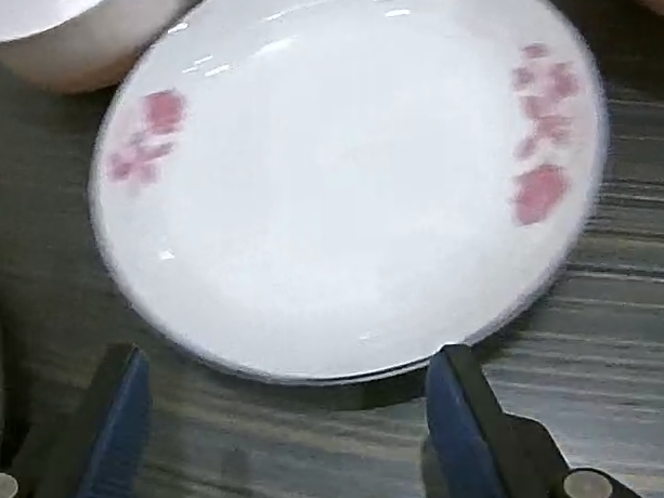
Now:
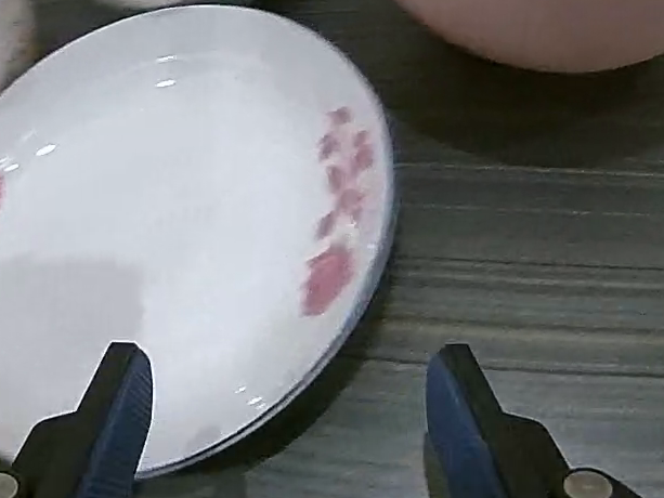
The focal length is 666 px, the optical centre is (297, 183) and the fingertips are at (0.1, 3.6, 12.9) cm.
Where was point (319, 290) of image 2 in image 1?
[530, 203]
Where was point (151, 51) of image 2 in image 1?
out of view
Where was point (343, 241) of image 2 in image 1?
[551, 161]
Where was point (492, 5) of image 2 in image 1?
out of view
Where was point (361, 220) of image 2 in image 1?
[569, 141]
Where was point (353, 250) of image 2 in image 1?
[565, 168]
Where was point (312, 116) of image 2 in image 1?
[506, 50]
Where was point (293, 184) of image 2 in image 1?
[489, 111]
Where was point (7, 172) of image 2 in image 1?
[189, 95]
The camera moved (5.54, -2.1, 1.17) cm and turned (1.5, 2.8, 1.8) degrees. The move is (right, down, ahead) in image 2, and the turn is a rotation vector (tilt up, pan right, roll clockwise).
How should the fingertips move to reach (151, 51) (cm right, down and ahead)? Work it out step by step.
In image 1: out of view, so can't triangulate
Depth by eye ≈ 24.3 cm
Right of the camera ≈ -5.5 cm
Down from the camera ≈ -5.0 cm
Offset = (right, down, depth) - fingertips = (-5.5, -5.0, 24.3) - (0.1, 3.6, 12.9) = (-5.6, -8.6, 11.4) cm
Is that point where the fingertips would close? no
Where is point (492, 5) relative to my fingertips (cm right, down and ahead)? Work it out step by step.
In image 1: out of view, so can't triangulate
Depth by eye ≈ 16.0 cm
Right of the camera ≈ 4.9 cm
Down from the camera ≈ -4.5 cm
Offset = (right, down, depth) - fingertips = (4.9, -4.5, 16.0) - (0.1, 3.6, 12.9) = (4.8, -8.1, 3.1) cm
Is that point where the fingertips would close? no
